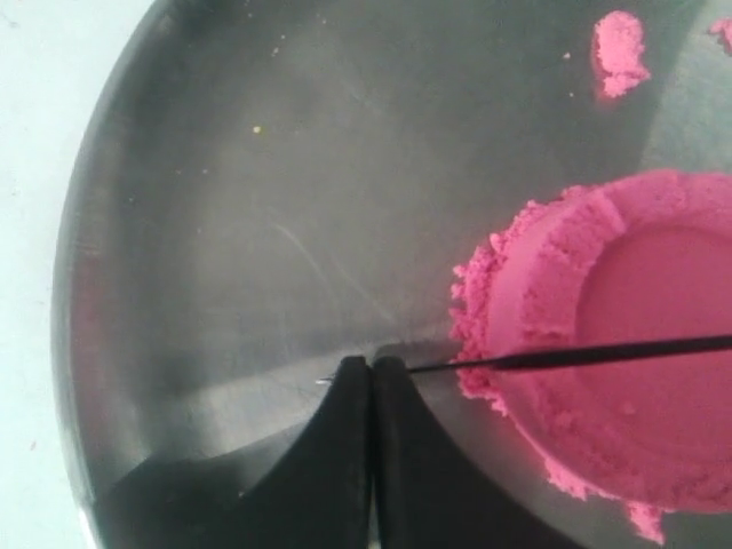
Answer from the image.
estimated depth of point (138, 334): 13.7 centimetres
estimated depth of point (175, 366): 13.6 centimetres
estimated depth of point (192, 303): 13.9 centimetres
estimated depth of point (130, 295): 13.8 centimetres
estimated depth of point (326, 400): 9.6 centimetres
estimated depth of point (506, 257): 13.7 centimetres
